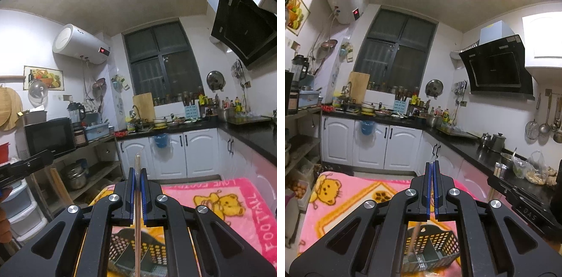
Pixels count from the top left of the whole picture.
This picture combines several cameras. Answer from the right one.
Pixel (352,151) appears at a camera distance of 1.40 meters.
The wooden stick located at (414,238) appears at a camera distance of 0.24 meters.
Pixel (355,81) appears at a camera distance of 1.60 meters.
The pink bear blanket located at (344,198) appears at a camera distance of 0.43 meters.
Pixel (334,77) appears at a camera distance of 1.40 meters.
Pixel (420,245) appears at a camera distance of 0.27 meters.
Pixel (337,64) appears at a camera distance of 1.35 meters.
The z-distance from the camera to pixel (428,40) is 1.88 meters.
